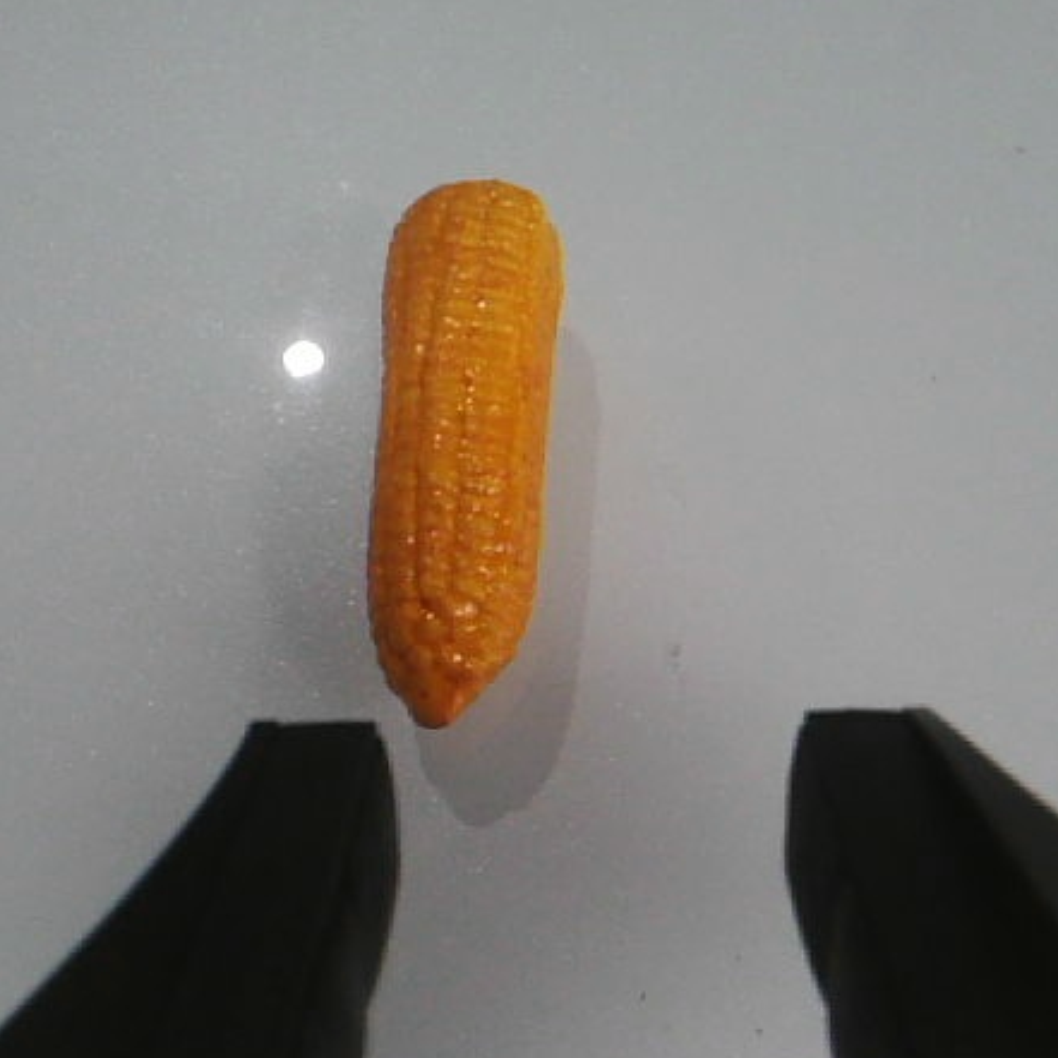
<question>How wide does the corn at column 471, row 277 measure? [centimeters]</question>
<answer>Roughly 3.8 centimeters.</answer>
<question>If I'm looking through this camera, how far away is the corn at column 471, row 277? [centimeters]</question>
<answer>About 27.9 centimeters.</answer>
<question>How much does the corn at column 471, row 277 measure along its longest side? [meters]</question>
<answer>0.132 meters or so.</answer>
